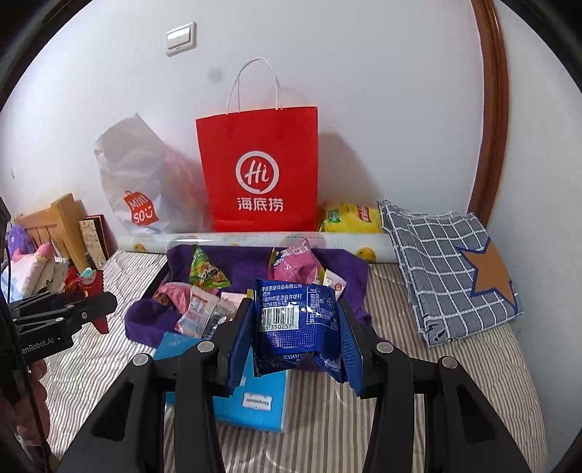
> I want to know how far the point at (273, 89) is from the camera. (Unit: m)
Close to 0.404 metres.
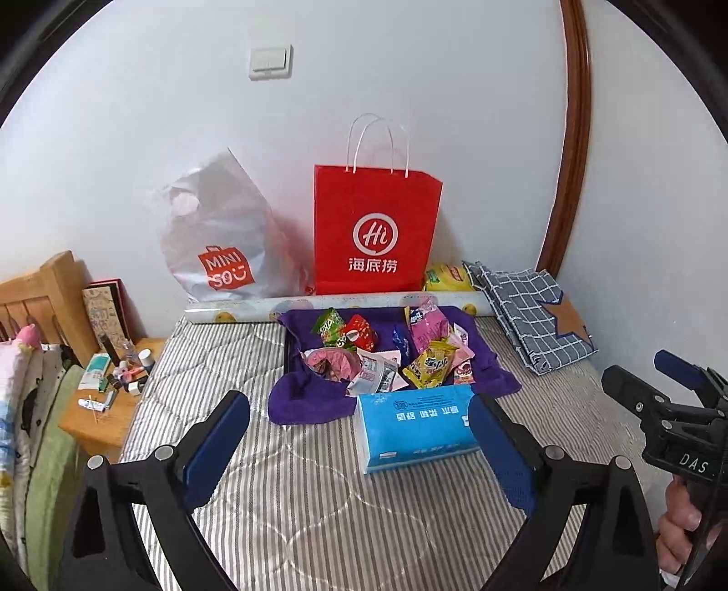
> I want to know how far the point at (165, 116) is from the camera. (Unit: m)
Close to 0.381 metres.
